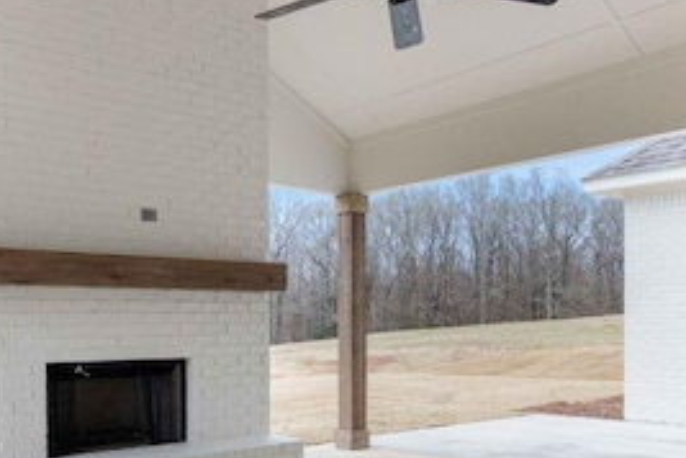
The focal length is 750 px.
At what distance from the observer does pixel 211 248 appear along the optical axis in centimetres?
483

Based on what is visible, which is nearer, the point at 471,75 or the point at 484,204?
the point at 471,75

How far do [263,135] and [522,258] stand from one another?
8.81 m

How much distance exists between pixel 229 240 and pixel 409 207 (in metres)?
7.91

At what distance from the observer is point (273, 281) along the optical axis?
16.1ft

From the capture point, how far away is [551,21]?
5146 mm

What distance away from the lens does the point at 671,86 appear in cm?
513

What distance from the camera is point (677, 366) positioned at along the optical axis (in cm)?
871

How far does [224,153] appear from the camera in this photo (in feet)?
16.3

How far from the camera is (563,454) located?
6.45 meters

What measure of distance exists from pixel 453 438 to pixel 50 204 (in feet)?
15.2

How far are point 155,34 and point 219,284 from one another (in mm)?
1592

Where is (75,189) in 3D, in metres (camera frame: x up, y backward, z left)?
(0.22, -4.27, 1.56)

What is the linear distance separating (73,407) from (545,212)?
34.6ft

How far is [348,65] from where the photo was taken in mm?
6145

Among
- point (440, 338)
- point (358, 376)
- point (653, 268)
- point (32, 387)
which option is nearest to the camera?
point (32, 387)

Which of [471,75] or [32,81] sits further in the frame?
[471,75]

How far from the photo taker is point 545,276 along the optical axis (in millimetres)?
12918

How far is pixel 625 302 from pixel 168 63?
260 inches

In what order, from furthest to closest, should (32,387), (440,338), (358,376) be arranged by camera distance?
(440,338)
(358,376)
(32,387)

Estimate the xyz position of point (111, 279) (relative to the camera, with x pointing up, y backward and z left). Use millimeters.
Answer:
(-290, -4135, 1316)

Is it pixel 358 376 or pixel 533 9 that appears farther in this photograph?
pixel 358 376

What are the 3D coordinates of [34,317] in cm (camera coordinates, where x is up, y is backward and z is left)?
(-50, -404, 174)
